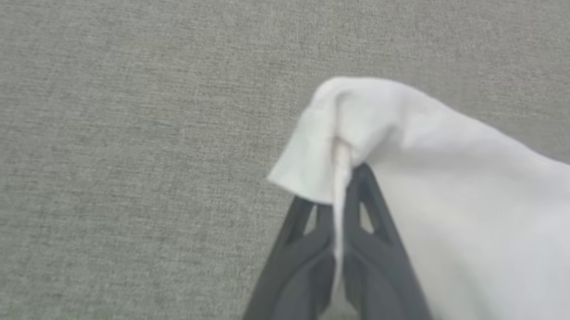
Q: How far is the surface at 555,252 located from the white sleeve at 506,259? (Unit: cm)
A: 1.3 cm
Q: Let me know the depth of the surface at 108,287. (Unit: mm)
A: 160 mm
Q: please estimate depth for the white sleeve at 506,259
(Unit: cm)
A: 10.6 cm
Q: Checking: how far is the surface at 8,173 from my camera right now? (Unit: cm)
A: 18.0 cm
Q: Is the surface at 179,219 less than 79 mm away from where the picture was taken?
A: no
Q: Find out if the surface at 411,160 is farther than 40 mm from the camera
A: yes
